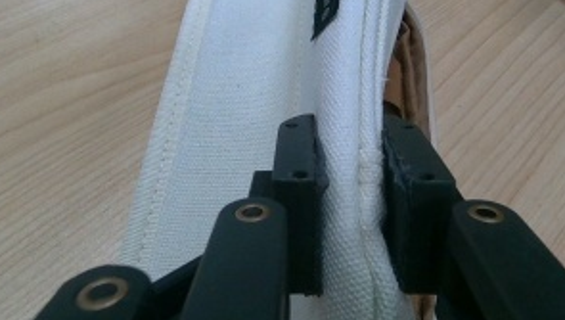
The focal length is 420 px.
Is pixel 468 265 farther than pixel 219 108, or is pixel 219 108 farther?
pixel 219 108

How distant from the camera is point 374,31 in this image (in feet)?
0.369

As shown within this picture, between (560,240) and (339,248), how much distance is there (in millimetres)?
149

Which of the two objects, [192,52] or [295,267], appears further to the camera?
[192,52]

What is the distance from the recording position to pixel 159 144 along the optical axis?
175 millimetres

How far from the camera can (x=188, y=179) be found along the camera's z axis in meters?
0.169

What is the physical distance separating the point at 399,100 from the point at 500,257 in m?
0.138

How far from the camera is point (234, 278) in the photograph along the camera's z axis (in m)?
0.061

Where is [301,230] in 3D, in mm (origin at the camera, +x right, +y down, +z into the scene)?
(4, 14, 83)

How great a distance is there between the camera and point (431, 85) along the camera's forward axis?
0.211 meters

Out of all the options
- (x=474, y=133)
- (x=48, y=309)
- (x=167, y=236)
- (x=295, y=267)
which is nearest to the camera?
(x=48, y=309)

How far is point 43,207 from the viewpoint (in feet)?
0.544

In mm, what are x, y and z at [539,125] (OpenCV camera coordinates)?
(136, -18, 209)

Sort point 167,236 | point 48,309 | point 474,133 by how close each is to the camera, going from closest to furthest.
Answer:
point 48,309 < point 167,236 < point 474,133

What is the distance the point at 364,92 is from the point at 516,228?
0.050m

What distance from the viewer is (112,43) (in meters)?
0.201

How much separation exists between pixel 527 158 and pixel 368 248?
0.505 feet

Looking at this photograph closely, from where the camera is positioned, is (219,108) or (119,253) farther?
(219,108)

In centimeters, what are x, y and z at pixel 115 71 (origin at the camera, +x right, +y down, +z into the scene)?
(-7.5, -4.0, 19.5)

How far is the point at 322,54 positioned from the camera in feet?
0.376

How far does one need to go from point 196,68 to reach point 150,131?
0.035 metres

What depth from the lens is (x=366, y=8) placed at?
0.115 meters

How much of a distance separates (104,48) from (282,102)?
3.53 inches
